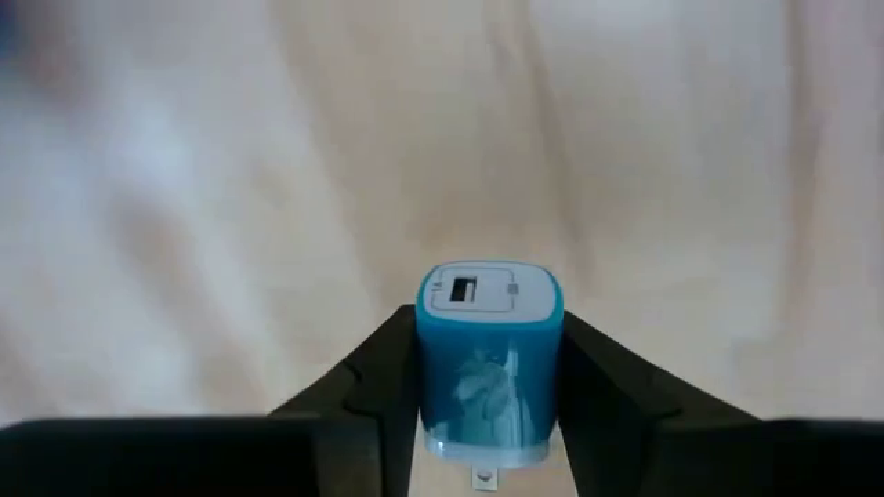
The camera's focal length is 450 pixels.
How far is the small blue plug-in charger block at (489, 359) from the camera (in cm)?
9.2
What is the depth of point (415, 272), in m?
0.154
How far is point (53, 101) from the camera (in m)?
0.160
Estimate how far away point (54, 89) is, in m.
0.158
